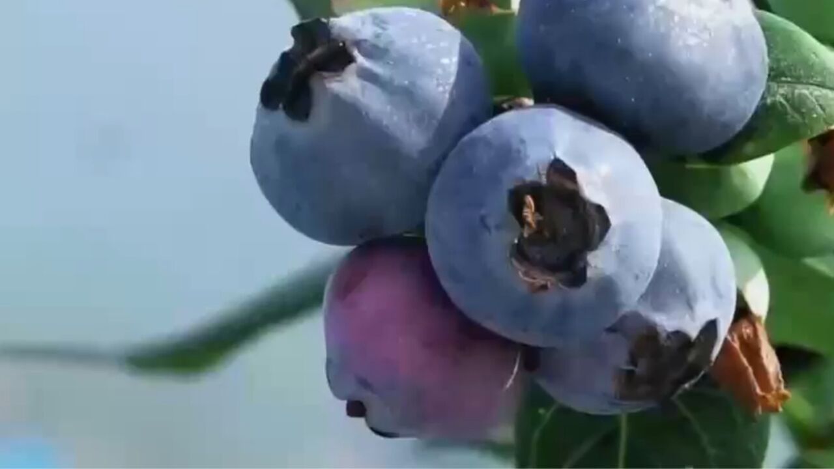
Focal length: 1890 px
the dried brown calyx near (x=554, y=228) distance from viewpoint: 12.2 cm
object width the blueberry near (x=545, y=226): 1.6 cm
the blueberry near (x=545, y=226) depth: 12.2 cm
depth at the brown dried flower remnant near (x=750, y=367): 14.9 cm
